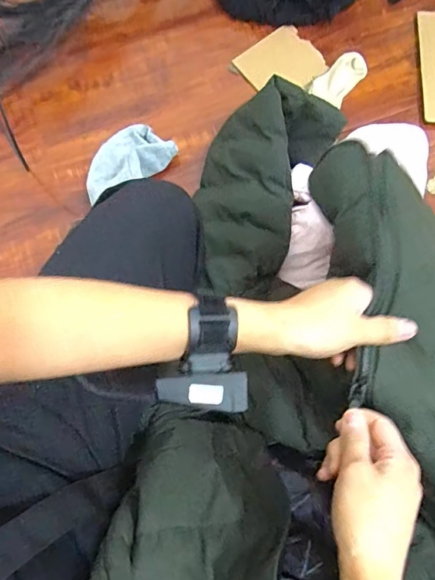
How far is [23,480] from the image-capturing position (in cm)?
36.9

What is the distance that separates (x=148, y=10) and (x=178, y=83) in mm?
167

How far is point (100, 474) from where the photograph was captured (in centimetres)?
41.5

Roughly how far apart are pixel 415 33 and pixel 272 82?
1.205 ft

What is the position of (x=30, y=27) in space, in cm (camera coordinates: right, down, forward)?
(-34.0, -47.6, 82.1)

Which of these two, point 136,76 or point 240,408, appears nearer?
point 240,408

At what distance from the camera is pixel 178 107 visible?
0.783 m

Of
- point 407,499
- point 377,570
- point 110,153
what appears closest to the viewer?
point 377,570

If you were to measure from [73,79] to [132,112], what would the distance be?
0.157 m

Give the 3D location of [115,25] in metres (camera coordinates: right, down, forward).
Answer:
(-0.189, -0.490, 0.833)

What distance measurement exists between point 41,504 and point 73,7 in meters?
0.827

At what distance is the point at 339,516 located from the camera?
0.290 metres

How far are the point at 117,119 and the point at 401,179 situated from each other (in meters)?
0.554

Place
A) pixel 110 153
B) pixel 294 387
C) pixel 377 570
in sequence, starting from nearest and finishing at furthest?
pixel 377 570 < pixel 294 387 < pixel 110 153

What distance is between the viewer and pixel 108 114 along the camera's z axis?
795 millimetres

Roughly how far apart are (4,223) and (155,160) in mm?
281

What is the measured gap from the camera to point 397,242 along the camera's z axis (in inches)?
13.98

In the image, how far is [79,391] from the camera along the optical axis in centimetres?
44.3

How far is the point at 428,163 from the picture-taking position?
0.741m

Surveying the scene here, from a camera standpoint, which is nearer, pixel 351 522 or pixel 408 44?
pixel 351 522

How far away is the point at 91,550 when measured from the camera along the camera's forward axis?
0.335 meters

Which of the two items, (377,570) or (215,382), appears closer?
(377,570)

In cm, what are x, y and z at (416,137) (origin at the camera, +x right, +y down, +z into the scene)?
(33.9, -25.9, 75.0)
